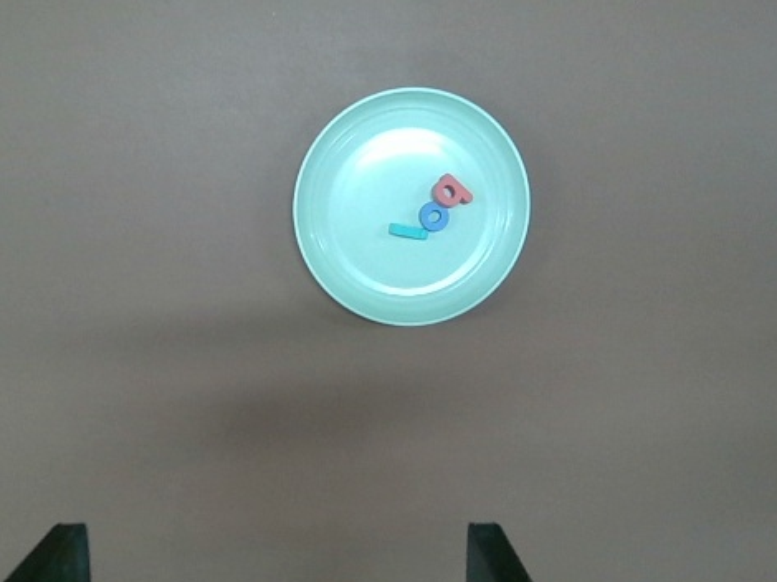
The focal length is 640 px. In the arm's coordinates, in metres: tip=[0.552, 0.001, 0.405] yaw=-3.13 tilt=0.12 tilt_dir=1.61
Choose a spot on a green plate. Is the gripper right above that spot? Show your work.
Green plate: pixel (376, 162)
Going straight down, the gripper lands at: (307, 270)
Error right in the picture ~ 0.061 m
Error up in the picture ~ 0.091 m
Picture right, in the arm's axes = (cos(yaw), sin(yaw)) = (cos(-3.13), sin(-3.13)) = (-1.000, -0.012)
Picture up, in the arm's axes = (-sin(yaw), cos(yaw)) = (0.012, -1.000)
Move = error right * picture right + error up * picture up = 0.061 * (-1.000, -0.012) + 0.091 * (0.012, -1.000) = (-0.060, -0.092) m
Target = tip + move = (0.552, 0.001) + (-0.060, -0.092) = (0.492, -0.091) m
Distance to move = sqrt((-0.060)**2 + (-0.092)**2) = 0.110 m
Lined up (within 0.02 m)? 0.110 >= 0.02, so no
